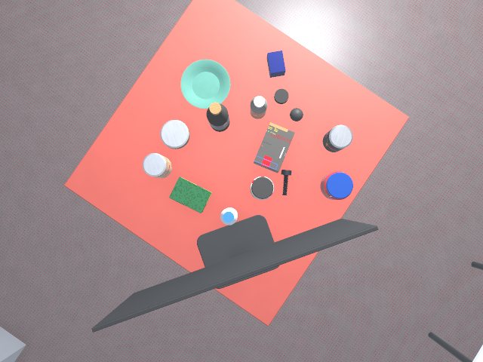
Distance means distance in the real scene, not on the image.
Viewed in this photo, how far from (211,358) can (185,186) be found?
1.137 meters

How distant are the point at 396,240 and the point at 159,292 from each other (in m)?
1.459

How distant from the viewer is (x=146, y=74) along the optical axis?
1511 millimetres

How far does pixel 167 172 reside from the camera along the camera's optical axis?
1.433 m

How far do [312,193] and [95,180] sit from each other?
65.7 centimetres

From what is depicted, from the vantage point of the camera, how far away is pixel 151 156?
1.379 meters

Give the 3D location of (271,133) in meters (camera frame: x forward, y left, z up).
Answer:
(1.435, -0.086, 0.138)

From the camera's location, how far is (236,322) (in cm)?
228.3

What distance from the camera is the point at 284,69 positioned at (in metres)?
1.453

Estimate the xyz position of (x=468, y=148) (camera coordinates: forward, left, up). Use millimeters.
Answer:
(2303, -1052, 149)

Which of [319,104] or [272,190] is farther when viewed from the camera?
[319,104]

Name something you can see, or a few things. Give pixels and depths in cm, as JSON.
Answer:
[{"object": "can", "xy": [337, 139], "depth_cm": 137.7}, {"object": "plate", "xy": [205, 83], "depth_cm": 150.5}]

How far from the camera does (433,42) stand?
2.322 meters

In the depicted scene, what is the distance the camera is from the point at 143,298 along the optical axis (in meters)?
1.153

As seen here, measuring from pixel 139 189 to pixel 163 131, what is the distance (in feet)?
0.628

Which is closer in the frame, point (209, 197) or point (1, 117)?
point (209, 197)

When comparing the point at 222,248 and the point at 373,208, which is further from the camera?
the point at 373,208

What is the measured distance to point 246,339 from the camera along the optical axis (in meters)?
2.280
